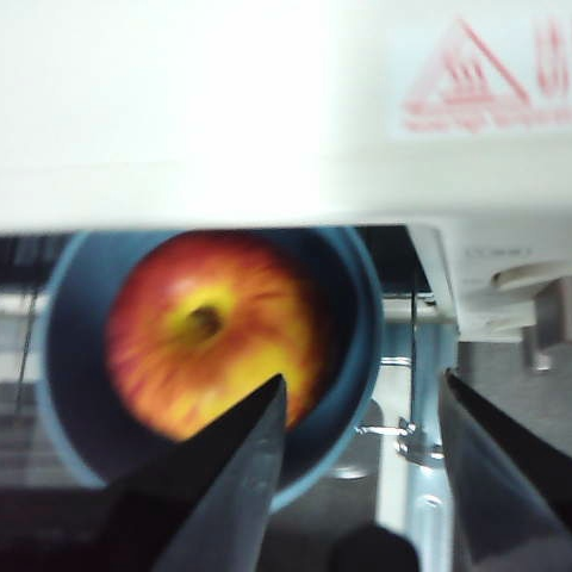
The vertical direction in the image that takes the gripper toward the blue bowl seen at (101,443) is down.
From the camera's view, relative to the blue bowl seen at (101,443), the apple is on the right.
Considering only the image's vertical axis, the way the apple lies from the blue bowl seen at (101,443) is up.
